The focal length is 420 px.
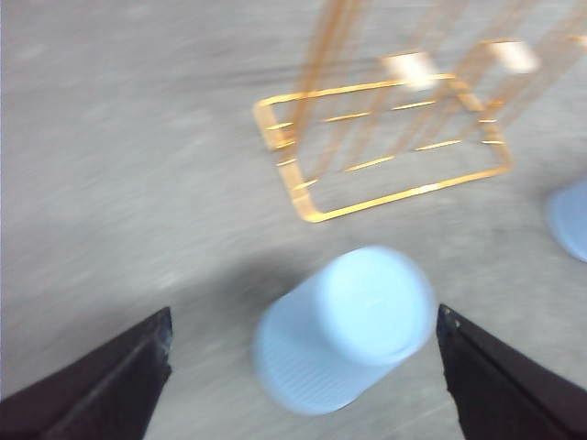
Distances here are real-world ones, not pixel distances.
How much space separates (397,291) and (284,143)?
199 millimetres

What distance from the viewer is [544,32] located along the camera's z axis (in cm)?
55.9

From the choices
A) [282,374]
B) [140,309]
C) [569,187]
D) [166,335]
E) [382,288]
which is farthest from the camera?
[569,187]

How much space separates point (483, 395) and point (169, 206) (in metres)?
0.269

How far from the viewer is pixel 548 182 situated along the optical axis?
428mm

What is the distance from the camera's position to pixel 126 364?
0.313 feet

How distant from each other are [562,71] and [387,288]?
48.1 centimetres

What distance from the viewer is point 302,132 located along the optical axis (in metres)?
0.383

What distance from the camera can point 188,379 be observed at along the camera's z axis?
268 millimetres

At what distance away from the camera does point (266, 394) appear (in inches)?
10.83

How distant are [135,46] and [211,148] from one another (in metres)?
0.127

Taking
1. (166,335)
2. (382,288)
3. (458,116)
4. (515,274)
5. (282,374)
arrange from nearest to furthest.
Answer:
(166,335), (382,288), (282,374), (515,274), (458,116)

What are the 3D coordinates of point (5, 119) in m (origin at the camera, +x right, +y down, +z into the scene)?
(-0.229, -0.076, 0.319)

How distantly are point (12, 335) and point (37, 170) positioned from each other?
0.119 metres

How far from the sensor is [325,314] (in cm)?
19.4

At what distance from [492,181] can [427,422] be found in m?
0.237

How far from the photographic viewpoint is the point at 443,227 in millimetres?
372

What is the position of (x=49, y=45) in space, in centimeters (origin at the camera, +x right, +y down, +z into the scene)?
(-22.0, -15.0, 36.1)

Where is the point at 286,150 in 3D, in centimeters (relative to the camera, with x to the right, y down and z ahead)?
(-1.7, -6.1, 36.6)

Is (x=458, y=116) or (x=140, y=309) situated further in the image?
(x=458, y=116)

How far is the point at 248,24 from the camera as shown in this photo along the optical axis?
432 millimetres

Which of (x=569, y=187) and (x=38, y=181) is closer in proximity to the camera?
(x=38, y=181)

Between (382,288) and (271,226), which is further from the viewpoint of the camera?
(271,226)
